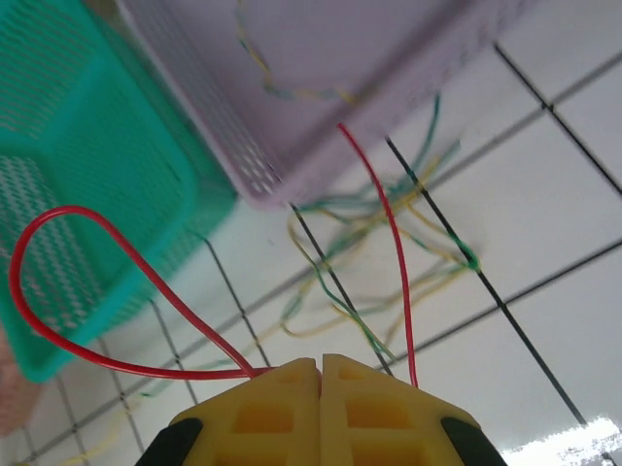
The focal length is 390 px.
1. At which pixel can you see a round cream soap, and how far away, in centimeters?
no round cream soap in view
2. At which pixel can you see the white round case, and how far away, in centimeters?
not in this picture
3. Work out how far the lilac basket seen at x=292, y=91 is from the camera's viewpoint.
approx. 34.7 centimetres
